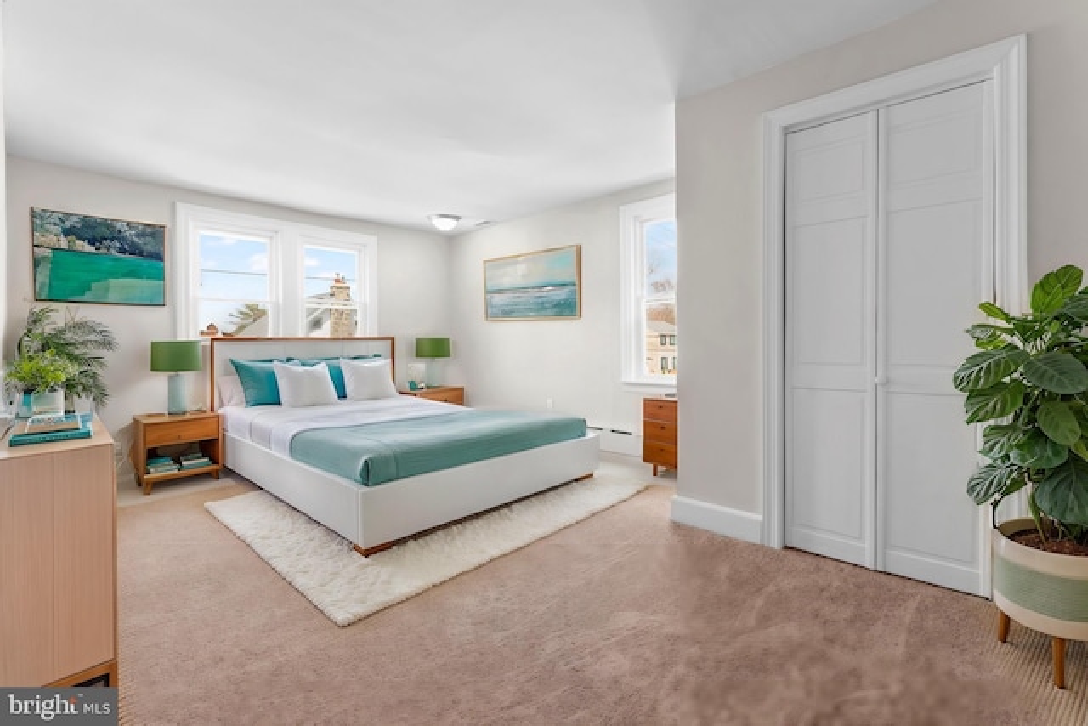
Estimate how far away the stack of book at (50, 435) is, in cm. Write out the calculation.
Edges: (10, 435), (92, 424)
Physical span ~ 26.3 cm
Apparent span = sqrt((92 - 10)**2 + (435 - 424)**2) = 83 px
Focal length ~ 510 px
Distance = focal length * physical span / apparent span = 510 * 26.3 / 83 = 161.6 cm
